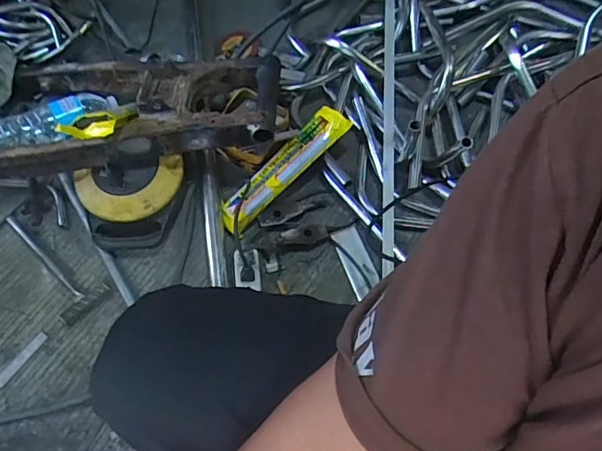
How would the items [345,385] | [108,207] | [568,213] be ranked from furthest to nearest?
[108,207] → [345,385] → [568,213]

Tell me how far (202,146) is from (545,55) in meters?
0.693

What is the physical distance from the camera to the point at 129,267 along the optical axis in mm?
878

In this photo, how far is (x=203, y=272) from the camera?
87.5 cm

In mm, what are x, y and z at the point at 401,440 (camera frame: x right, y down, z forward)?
(51, 111, 250)

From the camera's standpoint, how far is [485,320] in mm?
212

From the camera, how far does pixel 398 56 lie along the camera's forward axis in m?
1.028

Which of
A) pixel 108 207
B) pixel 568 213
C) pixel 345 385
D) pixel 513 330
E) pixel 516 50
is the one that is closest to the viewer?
pixel 568 213

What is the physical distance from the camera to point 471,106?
40.04 inches

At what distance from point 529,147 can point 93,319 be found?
2.705 feet

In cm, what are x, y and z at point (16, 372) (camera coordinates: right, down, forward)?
(-48.8, 25.2, 79.1)

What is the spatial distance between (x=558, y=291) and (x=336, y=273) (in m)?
0.708

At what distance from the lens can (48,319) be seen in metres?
0.833

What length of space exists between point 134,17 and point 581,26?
916 mm

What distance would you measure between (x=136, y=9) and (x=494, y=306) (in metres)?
1.103

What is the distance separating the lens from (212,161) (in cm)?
96.5

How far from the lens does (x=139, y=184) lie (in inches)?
34.74

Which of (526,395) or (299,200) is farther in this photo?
(299,200)

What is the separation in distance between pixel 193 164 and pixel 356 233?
14.64 inches

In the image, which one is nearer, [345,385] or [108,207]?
[345,385]

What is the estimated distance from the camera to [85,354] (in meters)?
0.813

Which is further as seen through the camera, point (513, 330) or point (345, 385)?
point (345, 385)

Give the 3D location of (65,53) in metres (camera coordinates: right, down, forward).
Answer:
(-0.530, -0.386, 1.066)
